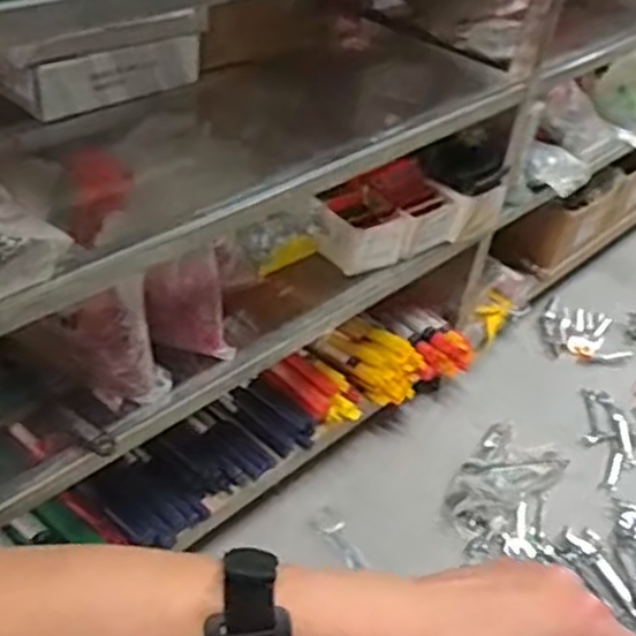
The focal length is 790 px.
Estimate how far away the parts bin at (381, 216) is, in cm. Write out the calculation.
Edge pixels: (317, 248), (455, 194)
Actual size ≈ 19.7 cm
Size in the image = √((455 − 317)² + (248 − 194)²) = 148 px
Depth = focal length × actual size ÷ size in the image = 790 × 19.7 ÷ 148 = 105.2 cm
